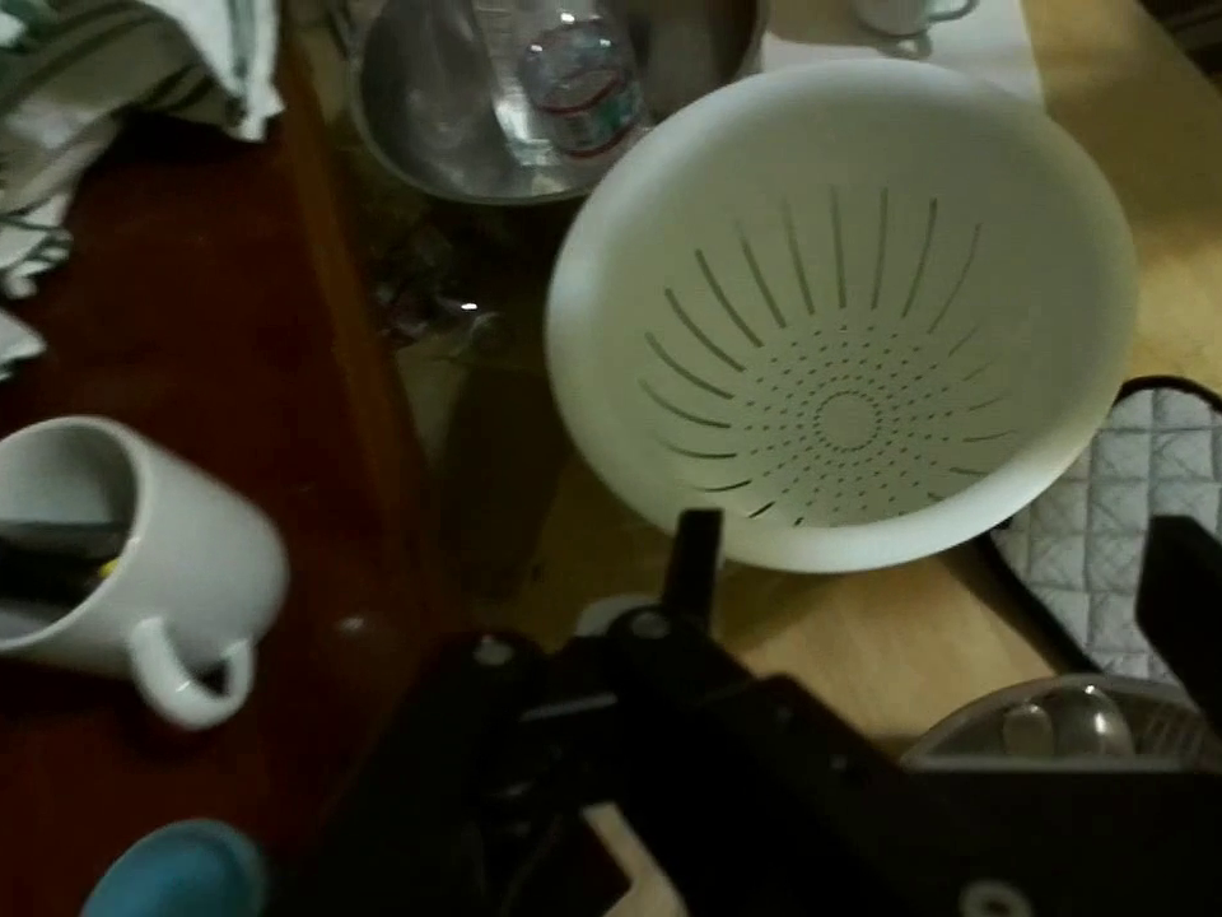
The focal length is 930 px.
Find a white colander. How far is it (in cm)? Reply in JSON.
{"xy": [842, 547], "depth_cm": 37.4}
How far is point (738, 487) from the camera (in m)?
0.535
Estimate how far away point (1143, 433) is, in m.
0.522
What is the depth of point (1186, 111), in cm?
61.0
